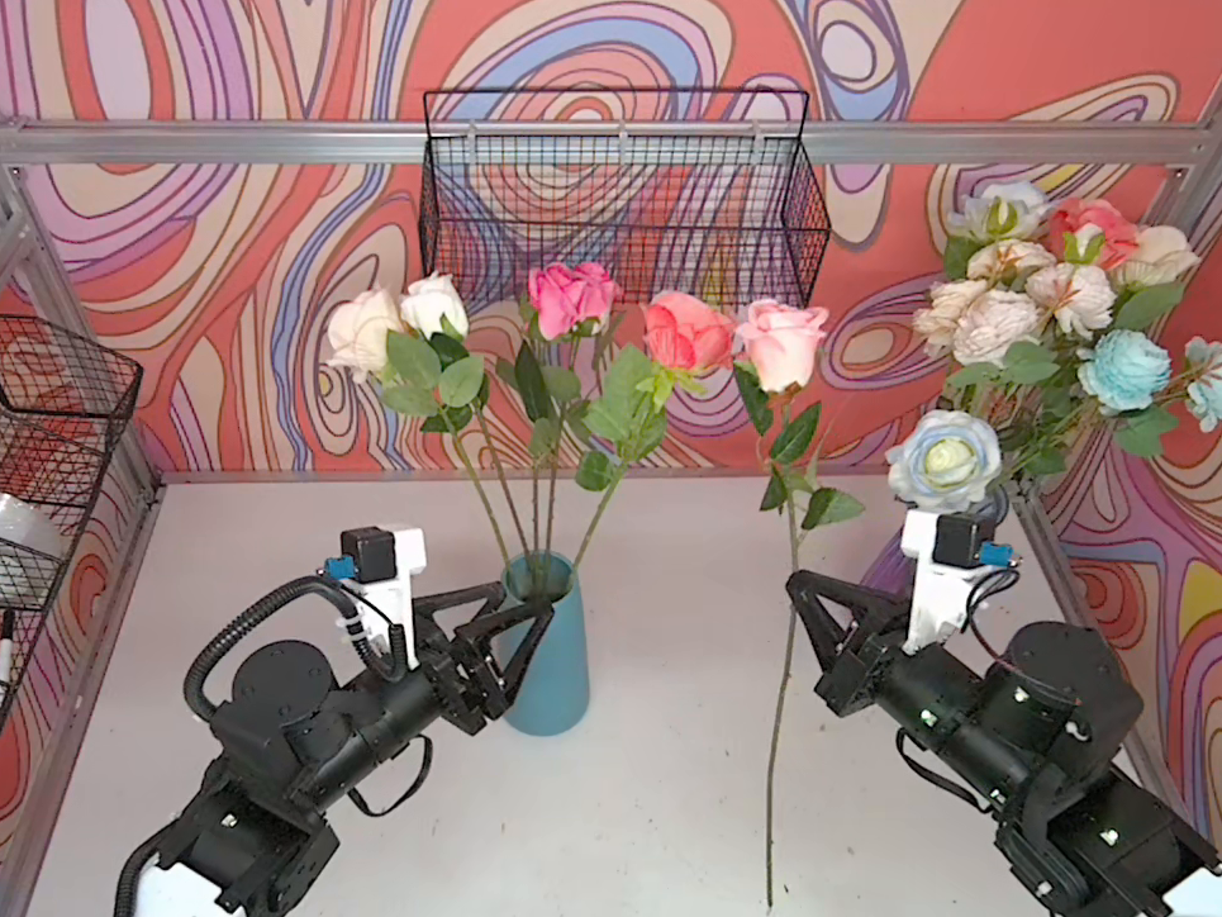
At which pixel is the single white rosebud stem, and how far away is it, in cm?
(442, 371), 76.1 cm
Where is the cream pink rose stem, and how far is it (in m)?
(1141, 275), 0.833 m
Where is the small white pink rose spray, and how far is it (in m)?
(408, 341), 0.752 m
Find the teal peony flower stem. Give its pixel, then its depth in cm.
(1127, 373), 79.6 cm
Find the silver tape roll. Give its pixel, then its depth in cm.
(19, 549), 71.6 cm
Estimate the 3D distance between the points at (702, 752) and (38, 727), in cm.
72.6
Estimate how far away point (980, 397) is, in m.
0.867
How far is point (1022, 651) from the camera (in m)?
0.515
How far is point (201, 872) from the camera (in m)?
0.527
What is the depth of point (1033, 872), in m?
0.526
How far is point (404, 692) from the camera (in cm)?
60.9
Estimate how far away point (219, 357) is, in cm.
113.3
